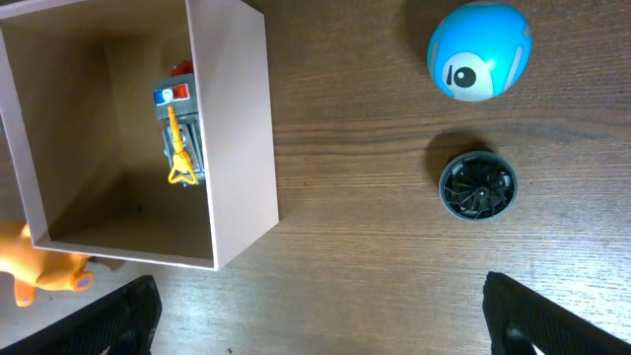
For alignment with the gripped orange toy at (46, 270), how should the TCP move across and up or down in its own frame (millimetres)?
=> Move the gripper 290 mm to the left and 165 mm down.
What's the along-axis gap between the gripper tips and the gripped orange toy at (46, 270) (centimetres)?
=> 19.6 cm along the approach axis.
